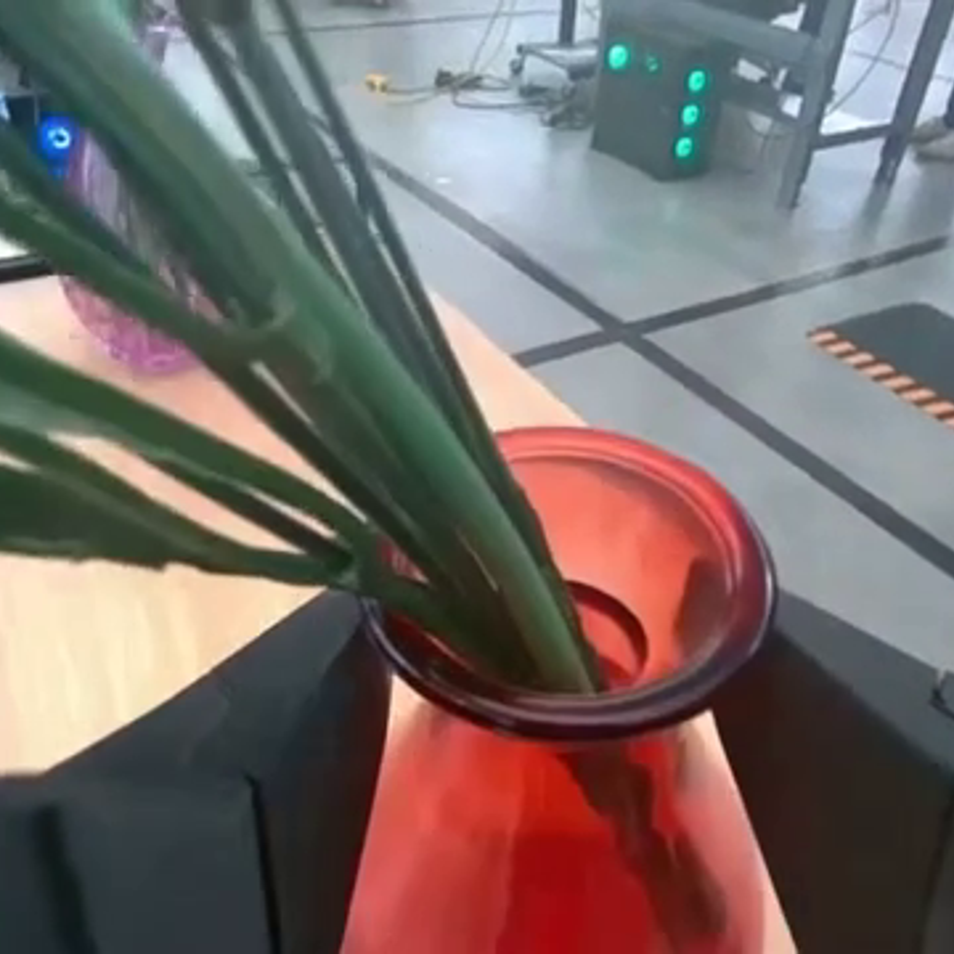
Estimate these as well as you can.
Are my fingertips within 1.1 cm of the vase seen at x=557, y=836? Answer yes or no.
no

